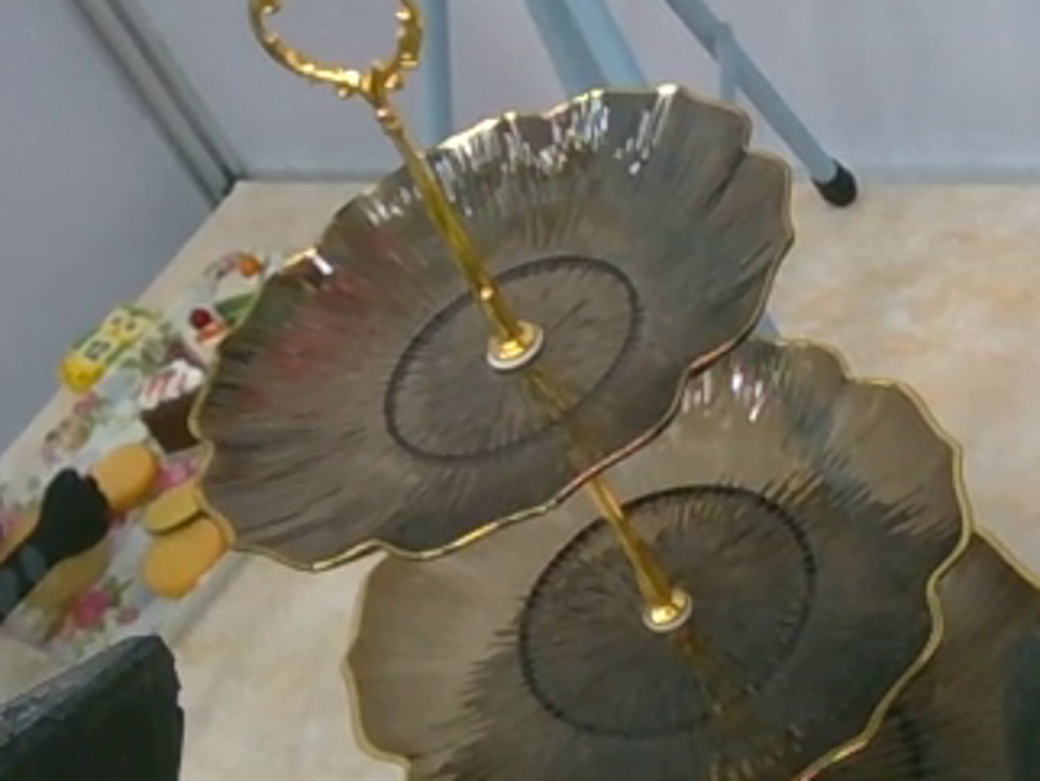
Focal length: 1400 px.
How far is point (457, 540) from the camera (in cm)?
31.4
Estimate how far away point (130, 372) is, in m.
0.881
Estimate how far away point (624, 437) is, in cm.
31.3
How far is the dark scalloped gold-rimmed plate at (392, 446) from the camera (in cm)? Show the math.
True size ≈ 16.3 cm
Opposite edges: (219, 514), (744, 151)
Apparent size = √((744 - 219)² + (514 - 151)²) = 638 px
Depth = focal length · true size / apparent size = 1400 · 16.3 / 638 = 35.8 cm
